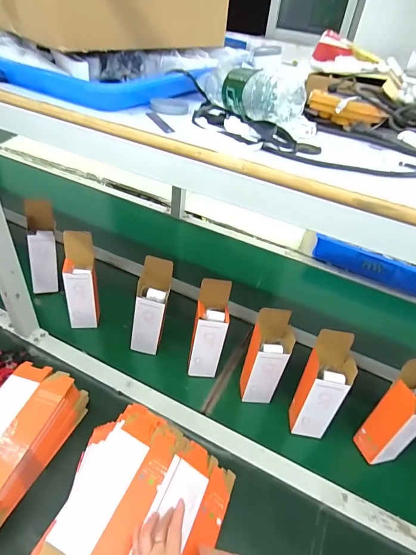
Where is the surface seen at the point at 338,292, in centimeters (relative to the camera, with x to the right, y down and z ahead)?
(52.3, 6.1, 139.4)

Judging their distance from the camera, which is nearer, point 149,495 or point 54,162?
point 149,495

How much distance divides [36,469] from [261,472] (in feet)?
1.330

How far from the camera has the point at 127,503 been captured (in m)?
0.533

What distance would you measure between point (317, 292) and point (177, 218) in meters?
0.640

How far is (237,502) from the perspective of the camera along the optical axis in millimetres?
619

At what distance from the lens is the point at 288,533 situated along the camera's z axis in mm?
592

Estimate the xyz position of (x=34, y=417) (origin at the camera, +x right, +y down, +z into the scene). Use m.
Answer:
(-0.296, 0.238, 0.592)

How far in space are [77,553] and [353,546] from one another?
17.10 inches

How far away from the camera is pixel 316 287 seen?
140.7 centimetres

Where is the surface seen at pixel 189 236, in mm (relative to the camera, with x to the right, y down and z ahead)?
(-74, -166, 1409)

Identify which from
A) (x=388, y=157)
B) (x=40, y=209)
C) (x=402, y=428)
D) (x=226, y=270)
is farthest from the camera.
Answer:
(x=226, y=270)

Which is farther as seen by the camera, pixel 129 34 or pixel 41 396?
pixel 41 396

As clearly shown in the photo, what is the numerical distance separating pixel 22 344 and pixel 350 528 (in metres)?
0.767

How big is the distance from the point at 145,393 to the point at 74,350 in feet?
0.669

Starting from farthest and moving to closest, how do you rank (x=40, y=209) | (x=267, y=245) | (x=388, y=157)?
(x=267, y=245), (x=40, y=209), (x=388, y=157)

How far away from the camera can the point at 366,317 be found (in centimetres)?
140.5

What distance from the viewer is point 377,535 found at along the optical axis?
0.584 meters

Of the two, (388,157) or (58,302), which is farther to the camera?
(58,302)

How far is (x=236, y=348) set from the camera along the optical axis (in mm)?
875

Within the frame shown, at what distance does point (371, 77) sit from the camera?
1.882ft

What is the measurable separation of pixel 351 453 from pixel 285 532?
244 millimetres

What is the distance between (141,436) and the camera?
601mm
